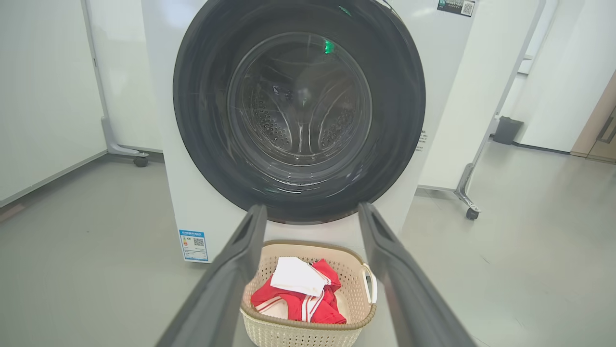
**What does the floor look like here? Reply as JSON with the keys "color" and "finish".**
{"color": "grey", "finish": "smooth"}

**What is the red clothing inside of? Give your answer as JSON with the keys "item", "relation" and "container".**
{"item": "red clothing", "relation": "in", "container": "beige basket"}

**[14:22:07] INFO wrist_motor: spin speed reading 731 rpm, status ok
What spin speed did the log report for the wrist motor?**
731 rpm

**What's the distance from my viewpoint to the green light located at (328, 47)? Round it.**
43 cm

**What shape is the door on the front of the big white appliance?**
Round

